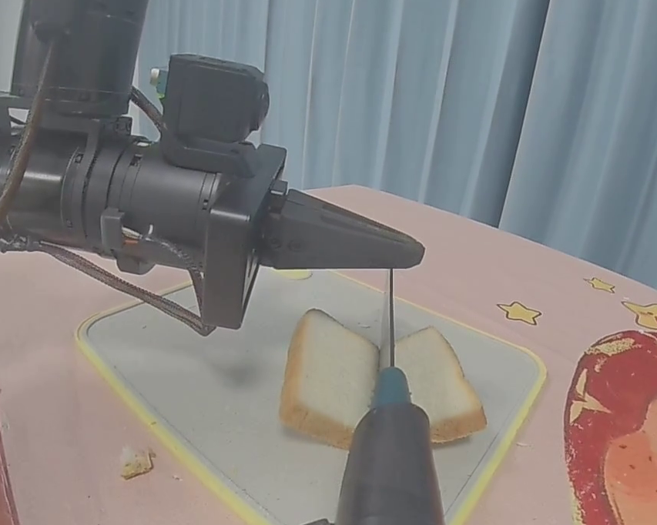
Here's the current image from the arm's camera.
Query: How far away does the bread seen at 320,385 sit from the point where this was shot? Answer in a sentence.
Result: The distance between the lens and the bread seen at 320,385 is 6.8 inches.
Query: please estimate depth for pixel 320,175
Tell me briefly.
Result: The photo places pixel 320,175 at a depth of 62.0 inches.
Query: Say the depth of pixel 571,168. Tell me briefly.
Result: Pixel 571,168 appears at a camera distance of 33.5 inches.
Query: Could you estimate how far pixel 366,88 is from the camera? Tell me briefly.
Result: The distance between the lens and pixel 366,88 is 51.7 inches.
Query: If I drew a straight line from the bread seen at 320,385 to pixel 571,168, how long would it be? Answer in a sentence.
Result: Pixel 571,168 lies at a distance from the bread seen at 320,385 of about 37.0 inches.
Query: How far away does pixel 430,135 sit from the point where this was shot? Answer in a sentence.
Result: From where the picture was taken, pixel 430,135 is about 44.1 inches away.
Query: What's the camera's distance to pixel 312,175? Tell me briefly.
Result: The range from the camera to pixel 312,175 is 63.1 inches.
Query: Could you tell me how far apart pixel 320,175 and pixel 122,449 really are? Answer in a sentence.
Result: Pixel 122,449 lies at a distance from pixel 320,175 of about 58.2 inches.
